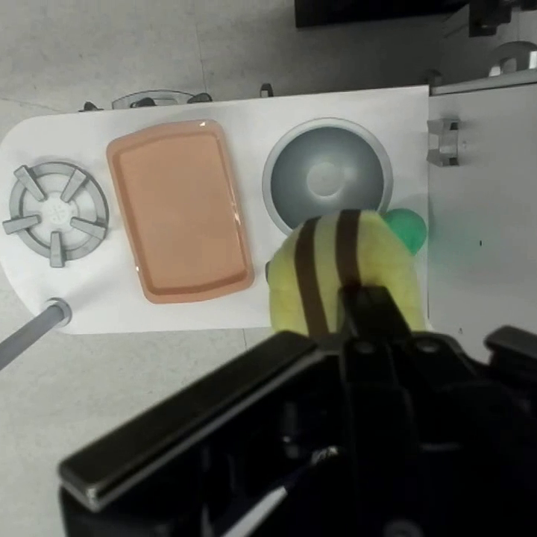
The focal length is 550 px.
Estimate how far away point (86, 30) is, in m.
1.118
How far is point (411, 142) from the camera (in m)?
0.675
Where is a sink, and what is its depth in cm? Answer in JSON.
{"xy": [321, 149], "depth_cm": 69.5}
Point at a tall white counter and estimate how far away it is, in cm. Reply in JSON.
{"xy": [506, 216], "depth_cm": 41.9}
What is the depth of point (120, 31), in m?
1.111
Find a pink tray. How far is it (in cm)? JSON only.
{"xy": [181, 216], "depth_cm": 70.5}
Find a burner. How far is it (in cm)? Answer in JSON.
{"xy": [58, 212], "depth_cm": 73.0}
